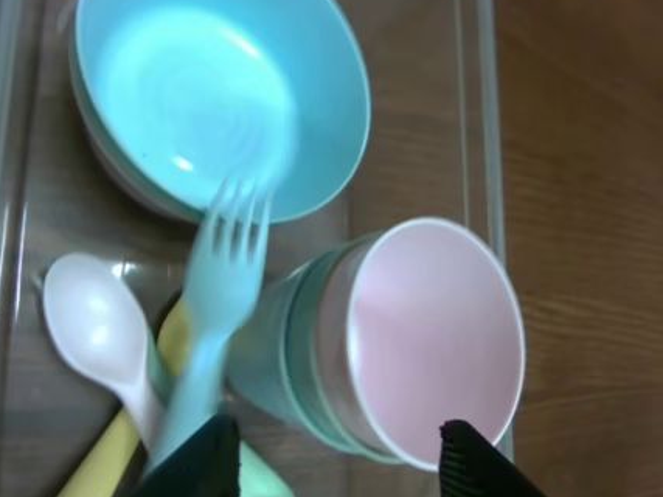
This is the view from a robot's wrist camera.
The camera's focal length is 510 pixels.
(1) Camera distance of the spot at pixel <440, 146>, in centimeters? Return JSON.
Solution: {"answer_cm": 24.3}
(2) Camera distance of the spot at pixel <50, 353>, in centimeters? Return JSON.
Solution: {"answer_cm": 20.3}
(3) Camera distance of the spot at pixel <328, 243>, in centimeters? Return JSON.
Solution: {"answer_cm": 28.5}
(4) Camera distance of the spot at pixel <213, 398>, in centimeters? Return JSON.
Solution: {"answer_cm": 20.1}
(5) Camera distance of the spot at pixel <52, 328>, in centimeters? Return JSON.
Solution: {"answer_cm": 19.3}
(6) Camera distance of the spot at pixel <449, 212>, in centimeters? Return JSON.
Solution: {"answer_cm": 23.3}
